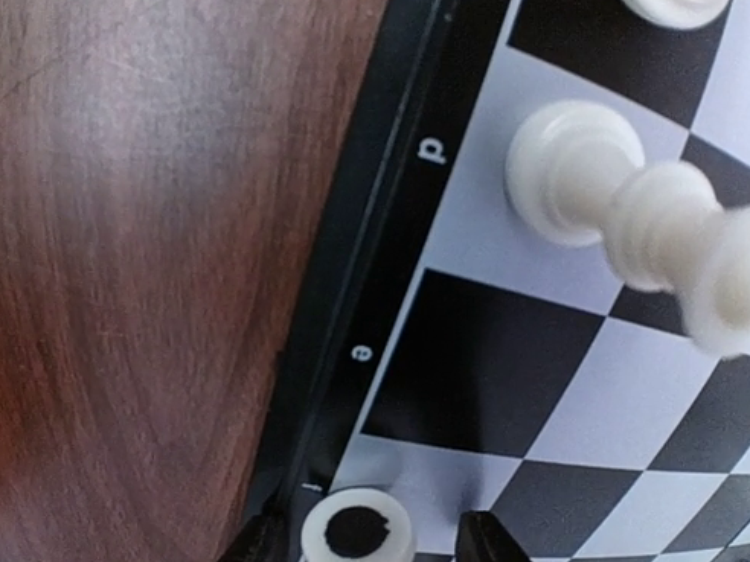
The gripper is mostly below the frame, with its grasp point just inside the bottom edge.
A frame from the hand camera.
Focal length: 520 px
In which lateral direction, left or right, does the white chessman @ [581, 186] sit relative to the gripper?

Right.

Gripper-frame vertical error to the chessboard @ [511, 384], in inches?

1.4 inches up.

The chessboard @ [511, 384]: left or right of the hand?

Right.

Could you estimate how far the pawn @ [358, 533] is from the fingertips of the gripper, in inches?

About 0.2 inches.

